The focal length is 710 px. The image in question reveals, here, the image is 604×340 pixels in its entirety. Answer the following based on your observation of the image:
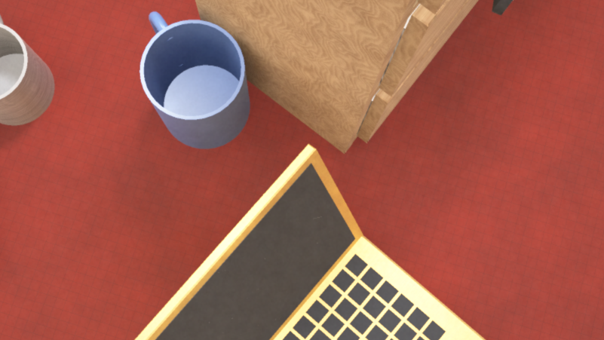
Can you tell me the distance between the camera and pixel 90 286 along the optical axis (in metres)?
0.679

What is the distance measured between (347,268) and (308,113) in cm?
15.1

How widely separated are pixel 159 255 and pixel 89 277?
0.229 feet

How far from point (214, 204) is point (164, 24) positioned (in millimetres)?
180

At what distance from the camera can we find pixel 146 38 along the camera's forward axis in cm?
72.8

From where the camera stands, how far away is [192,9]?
735 mm

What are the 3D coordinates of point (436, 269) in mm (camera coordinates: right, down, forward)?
(131, 97, 692)

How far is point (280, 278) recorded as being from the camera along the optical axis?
1.972 feet

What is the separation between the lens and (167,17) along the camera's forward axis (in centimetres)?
73.3

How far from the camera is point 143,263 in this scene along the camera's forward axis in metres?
0.685

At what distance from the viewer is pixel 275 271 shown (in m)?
0.587

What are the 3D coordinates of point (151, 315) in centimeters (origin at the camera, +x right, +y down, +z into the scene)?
(-14.4, 13.9, 67.6)

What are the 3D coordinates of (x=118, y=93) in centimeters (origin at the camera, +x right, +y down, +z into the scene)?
(-18.5, -7.7, 71.6)

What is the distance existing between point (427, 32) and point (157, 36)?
26.8 cm

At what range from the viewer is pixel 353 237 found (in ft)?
2.196

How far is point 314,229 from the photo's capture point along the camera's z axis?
0.597 m

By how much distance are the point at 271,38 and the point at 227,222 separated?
0.694ft

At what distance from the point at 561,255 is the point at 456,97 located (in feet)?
0.612
